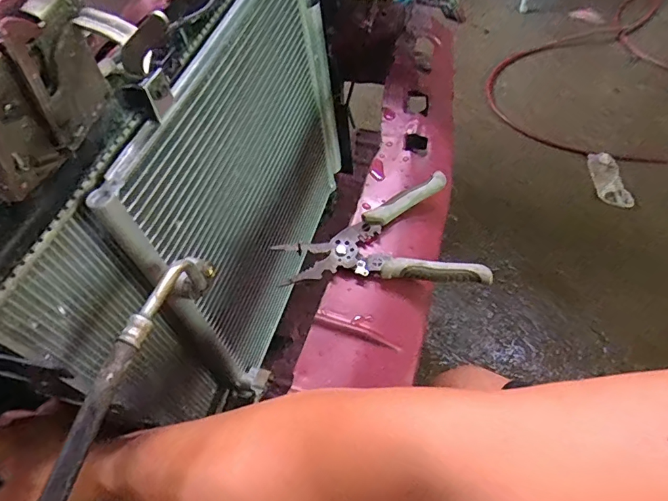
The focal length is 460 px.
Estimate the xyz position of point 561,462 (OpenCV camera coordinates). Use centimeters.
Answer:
(10.0, 9.3, 20.4)

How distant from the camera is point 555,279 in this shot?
1047 mm

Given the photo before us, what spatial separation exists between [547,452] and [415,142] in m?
0.40

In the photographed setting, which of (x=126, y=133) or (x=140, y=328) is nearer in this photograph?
(x=140, y=328)

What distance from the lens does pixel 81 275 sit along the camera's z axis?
0.37 meters

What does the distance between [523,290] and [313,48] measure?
0.67 metres

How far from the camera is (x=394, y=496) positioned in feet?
0.79

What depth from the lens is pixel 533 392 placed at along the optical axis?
245 mm

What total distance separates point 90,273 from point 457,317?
77.1 cm

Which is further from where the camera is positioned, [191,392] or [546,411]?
[191,392]

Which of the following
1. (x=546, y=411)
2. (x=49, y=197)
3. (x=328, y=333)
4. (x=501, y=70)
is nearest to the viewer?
(x=546, y=411)

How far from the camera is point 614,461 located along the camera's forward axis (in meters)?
0.19

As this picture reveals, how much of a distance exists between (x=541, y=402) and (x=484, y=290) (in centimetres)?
79.4

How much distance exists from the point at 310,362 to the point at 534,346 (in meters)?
0.70

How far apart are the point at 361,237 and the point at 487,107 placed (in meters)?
1.00

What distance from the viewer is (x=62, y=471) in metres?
0.29

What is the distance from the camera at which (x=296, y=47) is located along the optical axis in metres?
0.60

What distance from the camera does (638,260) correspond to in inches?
44.93

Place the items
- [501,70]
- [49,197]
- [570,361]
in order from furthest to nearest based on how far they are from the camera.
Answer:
1. [501,70]
2. [570,361]
3. [49,197]

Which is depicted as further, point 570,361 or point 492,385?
point 570,361

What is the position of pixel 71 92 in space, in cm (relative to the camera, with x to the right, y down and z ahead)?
(-15.7, -9.4, 27.7)

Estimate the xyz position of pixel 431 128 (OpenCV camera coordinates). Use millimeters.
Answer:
(115, -144, 547)

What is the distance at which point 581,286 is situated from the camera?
1.06m
